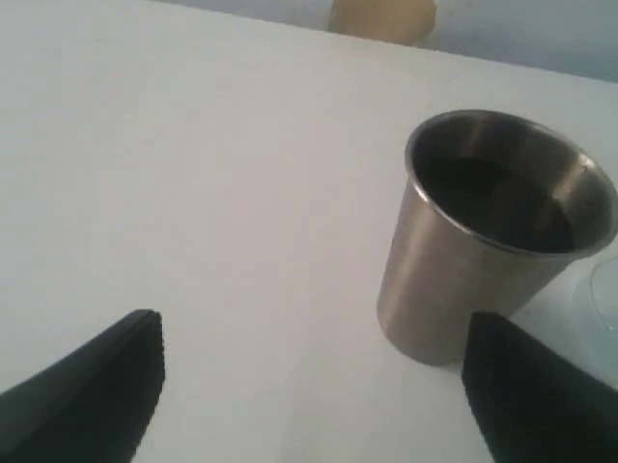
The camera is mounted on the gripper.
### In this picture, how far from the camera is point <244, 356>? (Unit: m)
The camera is 0.269m from point <244, 356>.

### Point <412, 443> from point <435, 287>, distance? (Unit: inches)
~3.7in

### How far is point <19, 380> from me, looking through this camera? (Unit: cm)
The depth is 24.5cm.

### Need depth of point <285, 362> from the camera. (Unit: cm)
Somewhere near 27.0cm.

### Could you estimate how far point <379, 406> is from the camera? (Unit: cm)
Somewhere near 26.0cm.

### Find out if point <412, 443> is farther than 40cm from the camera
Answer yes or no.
no

